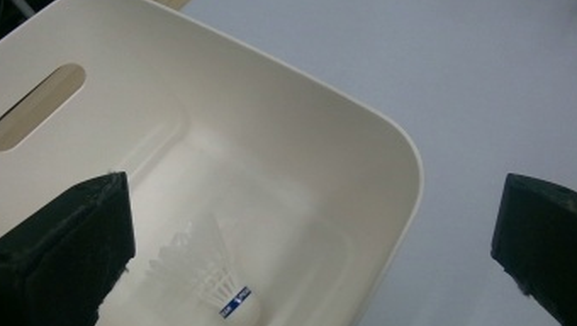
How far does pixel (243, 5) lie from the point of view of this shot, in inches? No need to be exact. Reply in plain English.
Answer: The camera is separated from pixel (243, 5) by 18 in.
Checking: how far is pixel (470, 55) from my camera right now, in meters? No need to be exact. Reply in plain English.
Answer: The camera sees pixel (470, 55) at a depth of 0.37 m.
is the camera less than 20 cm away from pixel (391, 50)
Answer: nope
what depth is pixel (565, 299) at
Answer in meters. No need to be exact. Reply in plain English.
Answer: Pixel (565, 299) appears at a camera distance of 0.07 m.
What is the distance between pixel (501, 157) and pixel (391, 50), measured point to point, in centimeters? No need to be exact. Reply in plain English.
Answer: The segment joining pixel (501, 157) and pixel (391, 50) has a length of 15 cm.
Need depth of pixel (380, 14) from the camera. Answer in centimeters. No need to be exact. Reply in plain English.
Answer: The range from the camera to pixel (380, 14) is 41 cm.
